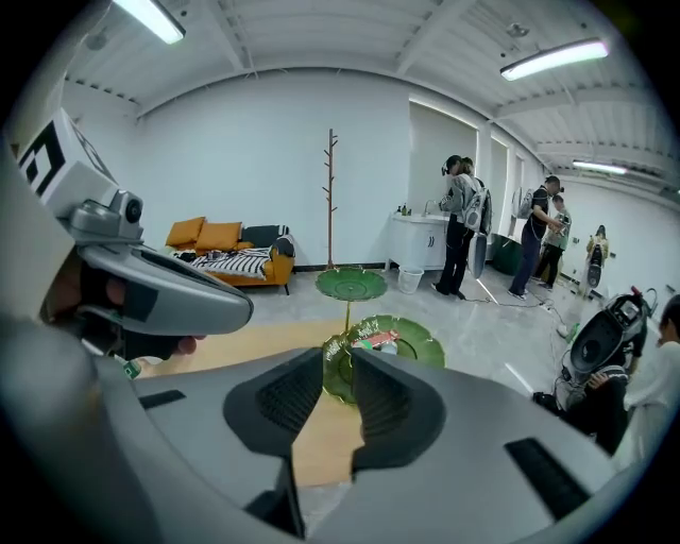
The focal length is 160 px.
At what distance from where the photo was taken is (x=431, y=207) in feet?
6.648

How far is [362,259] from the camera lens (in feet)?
7.533

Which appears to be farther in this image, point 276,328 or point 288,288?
point 288,288

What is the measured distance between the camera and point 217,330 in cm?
8.5

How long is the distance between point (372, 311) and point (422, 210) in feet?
5.537

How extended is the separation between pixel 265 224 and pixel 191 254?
3.270 ft

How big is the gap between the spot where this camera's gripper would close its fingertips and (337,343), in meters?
0.414

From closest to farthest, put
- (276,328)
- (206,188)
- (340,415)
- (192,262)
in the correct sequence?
(340,415) < (276,328) < (192,262) < (206,188)

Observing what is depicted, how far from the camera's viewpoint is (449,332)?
1134 mm

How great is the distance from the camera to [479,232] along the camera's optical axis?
1.296 m

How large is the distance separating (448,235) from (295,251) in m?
1.882

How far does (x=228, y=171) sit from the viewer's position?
161.2 centimetres

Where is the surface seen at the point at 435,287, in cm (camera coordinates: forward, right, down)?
(182.1, 120.8, 21.2)

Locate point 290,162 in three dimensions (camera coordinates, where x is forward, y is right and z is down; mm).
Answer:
(1698, -578, -1321)

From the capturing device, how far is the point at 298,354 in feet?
0.287

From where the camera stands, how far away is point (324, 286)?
1.204ft

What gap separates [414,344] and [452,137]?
123.19 inches

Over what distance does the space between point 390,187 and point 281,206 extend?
4.774 ft

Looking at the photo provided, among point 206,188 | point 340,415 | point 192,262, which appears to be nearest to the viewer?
point 340,415

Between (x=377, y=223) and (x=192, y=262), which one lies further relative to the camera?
(x=377, y=223)

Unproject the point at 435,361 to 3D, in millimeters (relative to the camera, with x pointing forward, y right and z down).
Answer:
(264, 192, 181)

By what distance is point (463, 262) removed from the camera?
1.518 metres

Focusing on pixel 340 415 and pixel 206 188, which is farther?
pixel 206 188

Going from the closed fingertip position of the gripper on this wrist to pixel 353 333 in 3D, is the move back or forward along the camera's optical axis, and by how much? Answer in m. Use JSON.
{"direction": "forward", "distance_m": 0.228}

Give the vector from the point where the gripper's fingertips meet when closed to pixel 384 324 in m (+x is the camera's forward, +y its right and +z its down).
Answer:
(0.260, 0.117, 0.077)

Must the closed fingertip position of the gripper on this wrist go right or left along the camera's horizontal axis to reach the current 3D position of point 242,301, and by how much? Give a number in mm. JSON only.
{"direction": "left", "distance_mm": 58}

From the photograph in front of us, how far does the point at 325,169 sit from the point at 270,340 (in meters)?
1.963
